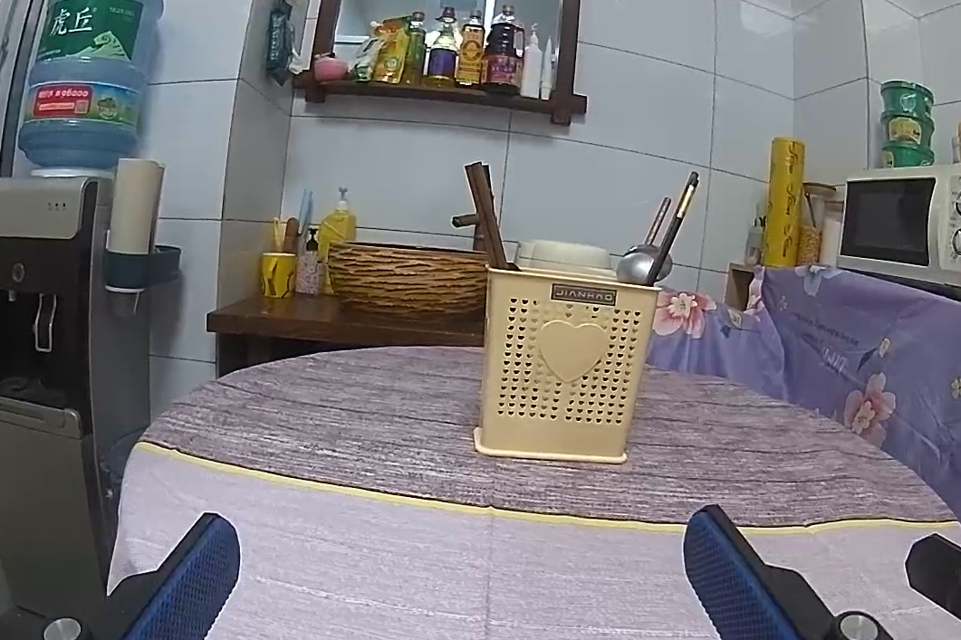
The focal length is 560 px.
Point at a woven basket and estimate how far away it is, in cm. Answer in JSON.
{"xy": [377, 277], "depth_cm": 104.8}
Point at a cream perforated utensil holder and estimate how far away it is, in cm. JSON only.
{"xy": [568, 342], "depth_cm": 43.7}
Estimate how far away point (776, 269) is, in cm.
123.2
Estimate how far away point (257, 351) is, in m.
1.038
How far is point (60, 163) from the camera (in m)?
0.787
